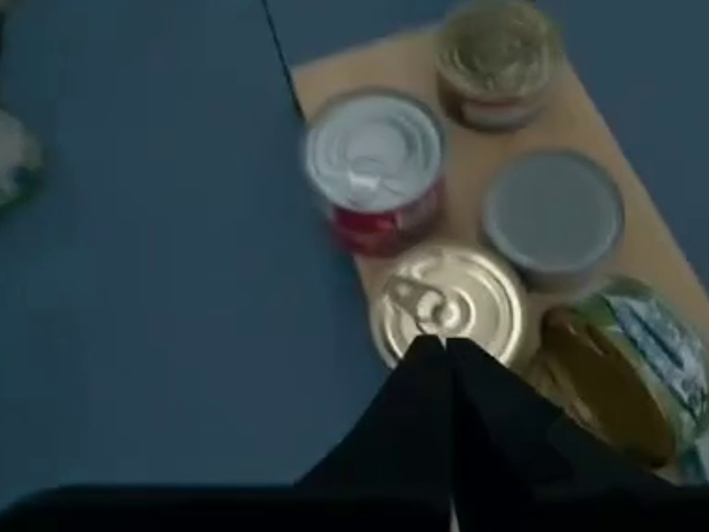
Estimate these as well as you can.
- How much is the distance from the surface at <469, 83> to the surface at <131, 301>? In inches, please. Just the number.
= 10.9
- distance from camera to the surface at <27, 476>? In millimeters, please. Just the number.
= 400
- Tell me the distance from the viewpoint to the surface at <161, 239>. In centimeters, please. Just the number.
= 45.9
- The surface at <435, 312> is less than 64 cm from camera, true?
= yes
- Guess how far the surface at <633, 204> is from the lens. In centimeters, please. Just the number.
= 38.3
